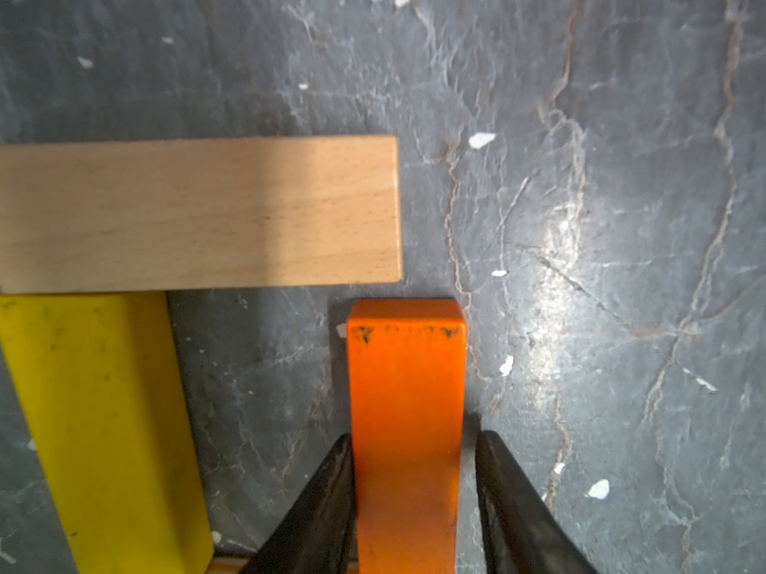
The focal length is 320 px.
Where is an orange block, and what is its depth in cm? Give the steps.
Position in the image: (407, 336)
Edges: (352, 436), (460, 436)
Span in the image = 460 - 352 = 108 px
Actual span ≈ 2.7 cm
Distance from the camera = focal length · actual span / span in the image = 320 · 2.7 / 108 = 8.0 cm
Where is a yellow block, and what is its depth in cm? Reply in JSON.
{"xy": [88, 347], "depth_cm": 7.4}
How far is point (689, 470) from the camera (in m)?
0.105
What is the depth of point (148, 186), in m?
0.065
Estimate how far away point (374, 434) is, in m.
0.081
